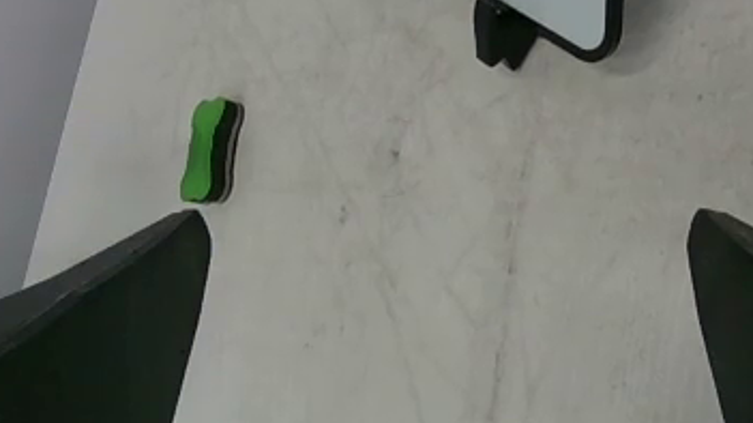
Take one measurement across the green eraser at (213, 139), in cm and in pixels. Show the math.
True size ≈ 7.0 cm
Edges: (203, 202), (220, 100)
Apparent size = √((220 - 203)² + (202 - 100)²) = 103 px
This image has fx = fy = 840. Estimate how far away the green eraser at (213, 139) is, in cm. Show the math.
Depth = focal length · true size / apparent size = 840 · 7.0 / 103 = 57.1 cm
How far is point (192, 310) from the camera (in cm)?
14.1
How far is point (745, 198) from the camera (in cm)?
31.2
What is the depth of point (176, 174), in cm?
62.1
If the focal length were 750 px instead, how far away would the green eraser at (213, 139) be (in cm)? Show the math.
Depth = focal length · true size / apparent size = 750 · 7.0 / 103 = 51.0 cm
